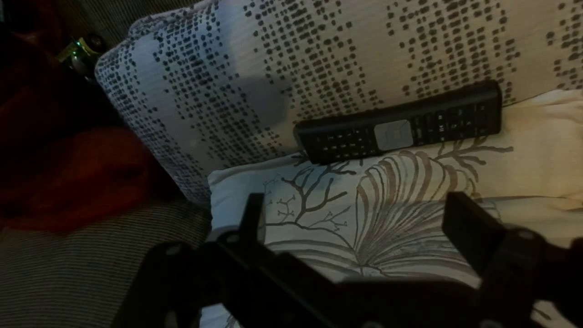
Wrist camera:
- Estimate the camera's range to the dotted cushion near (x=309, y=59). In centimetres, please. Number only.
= 32.0
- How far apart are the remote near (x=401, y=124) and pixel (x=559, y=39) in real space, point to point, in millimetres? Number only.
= 142
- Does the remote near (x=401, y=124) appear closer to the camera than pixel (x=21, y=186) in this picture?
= Yep.
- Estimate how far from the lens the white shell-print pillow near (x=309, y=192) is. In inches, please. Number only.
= 14.4
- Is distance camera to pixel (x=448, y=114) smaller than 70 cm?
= Yep.
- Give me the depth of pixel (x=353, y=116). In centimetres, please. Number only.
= 34.8
